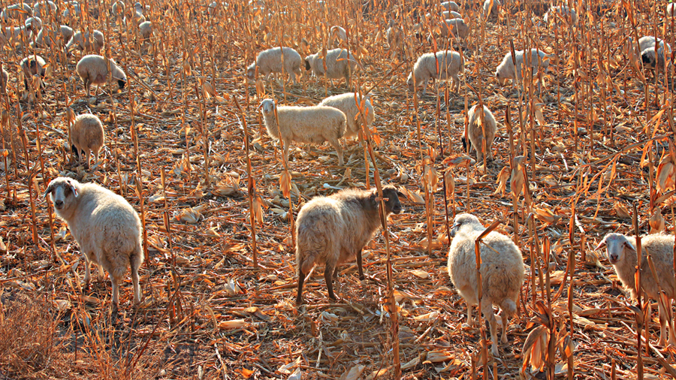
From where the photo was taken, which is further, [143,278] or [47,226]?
[47,226]

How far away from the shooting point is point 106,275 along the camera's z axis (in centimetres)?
547

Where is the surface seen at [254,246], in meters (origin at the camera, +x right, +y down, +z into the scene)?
(-0.87, 0.59, 5.37)

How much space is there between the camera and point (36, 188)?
591cm

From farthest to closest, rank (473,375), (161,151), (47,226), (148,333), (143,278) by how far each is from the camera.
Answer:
(161,151) → (47,226) → (143,278) → (148,333) → (473,375)

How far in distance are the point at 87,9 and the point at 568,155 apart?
10896 mm

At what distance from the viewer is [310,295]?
5156mm

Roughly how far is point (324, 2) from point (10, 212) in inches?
449

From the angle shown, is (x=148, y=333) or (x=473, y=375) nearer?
(x=473, y=375)

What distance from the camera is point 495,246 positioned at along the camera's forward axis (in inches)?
164

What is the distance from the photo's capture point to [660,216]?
9.27 ft

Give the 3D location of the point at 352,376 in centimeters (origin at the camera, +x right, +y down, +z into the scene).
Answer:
(11, 142, 393)

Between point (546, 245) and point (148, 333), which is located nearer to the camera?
point (546, 245)

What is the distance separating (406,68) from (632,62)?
605 centimetres

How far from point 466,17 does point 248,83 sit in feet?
17.6

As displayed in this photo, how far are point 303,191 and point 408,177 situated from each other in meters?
1.57

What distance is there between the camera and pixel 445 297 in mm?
5090

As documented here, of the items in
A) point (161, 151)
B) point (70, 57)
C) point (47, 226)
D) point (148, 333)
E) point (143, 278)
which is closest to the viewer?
point (148, 333)

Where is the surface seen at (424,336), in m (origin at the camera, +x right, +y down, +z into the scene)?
(0.74, 1.26, 4.45)

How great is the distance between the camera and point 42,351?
3.68 metres

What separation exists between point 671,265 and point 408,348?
2291 mm

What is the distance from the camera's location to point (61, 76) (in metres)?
11.0

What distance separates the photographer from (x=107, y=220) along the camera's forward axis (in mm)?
4859
